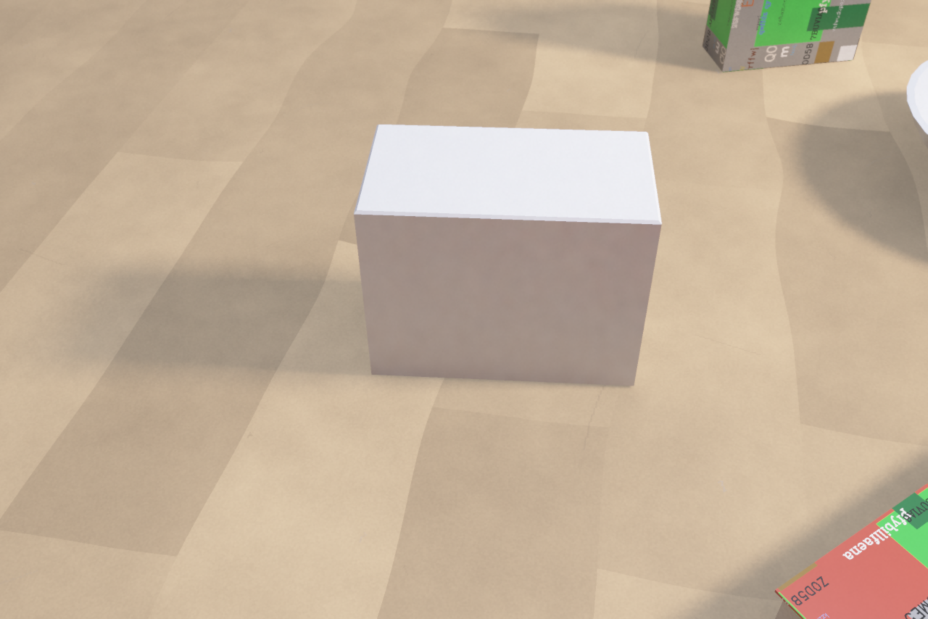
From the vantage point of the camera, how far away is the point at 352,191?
0.38 metres

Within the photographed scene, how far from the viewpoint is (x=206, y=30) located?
19.32 inches

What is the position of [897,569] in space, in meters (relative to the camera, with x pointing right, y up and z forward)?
(0.104, -0.063, 0.220)

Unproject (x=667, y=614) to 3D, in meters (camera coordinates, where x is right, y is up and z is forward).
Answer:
(0.053, -0.079, 0.237)

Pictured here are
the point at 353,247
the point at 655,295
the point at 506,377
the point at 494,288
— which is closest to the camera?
the point at 494,288

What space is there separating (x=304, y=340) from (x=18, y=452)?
9.4 centimetres

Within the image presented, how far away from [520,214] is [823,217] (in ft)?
0.55

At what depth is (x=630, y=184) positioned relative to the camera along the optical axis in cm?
26.4

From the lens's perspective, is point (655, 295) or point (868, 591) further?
point (655, 295)

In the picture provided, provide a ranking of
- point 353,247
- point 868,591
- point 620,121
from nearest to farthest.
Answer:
1. point 868,591
2. point 353,247
3. point 620,121

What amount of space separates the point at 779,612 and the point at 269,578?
5.16 inches

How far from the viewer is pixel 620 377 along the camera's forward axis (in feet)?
0.96

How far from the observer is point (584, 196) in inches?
10.25

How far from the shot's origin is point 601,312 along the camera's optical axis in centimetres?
27.5

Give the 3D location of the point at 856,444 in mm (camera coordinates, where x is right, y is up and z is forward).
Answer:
(119, -41, 278)

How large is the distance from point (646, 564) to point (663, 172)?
19.2 cm

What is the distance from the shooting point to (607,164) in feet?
0.89

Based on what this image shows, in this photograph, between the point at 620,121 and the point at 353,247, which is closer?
the point at 353,247

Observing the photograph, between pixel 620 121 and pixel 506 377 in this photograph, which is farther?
pixel 620 121

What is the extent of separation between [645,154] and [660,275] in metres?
0.07

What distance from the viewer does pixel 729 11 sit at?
0.43m

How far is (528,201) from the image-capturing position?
0.26 meters

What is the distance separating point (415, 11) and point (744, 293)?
27.0 centimetres
